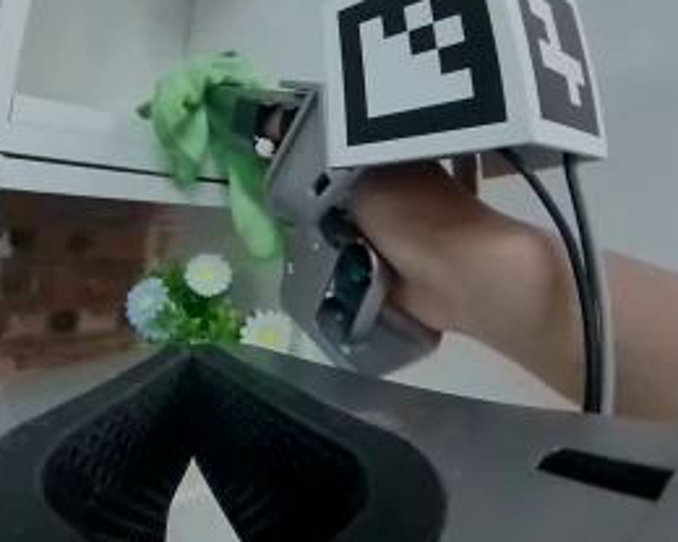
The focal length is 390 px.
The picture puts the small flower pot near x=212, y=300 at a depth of 12 inches.
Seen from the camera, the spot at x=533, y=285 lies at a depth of 6 inches.
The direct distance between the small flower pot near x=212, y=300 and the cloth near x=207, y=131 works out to 6 inches.
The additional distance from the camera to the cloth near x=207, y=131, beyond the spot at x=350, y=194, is 2 inches.
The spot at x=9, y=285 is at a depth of 15 inches.
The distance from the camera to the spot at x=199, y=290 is 12 inches.
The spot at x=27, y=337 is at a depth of 16 inches.
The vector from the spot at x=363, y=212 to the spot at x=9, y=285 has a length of 18 inches.
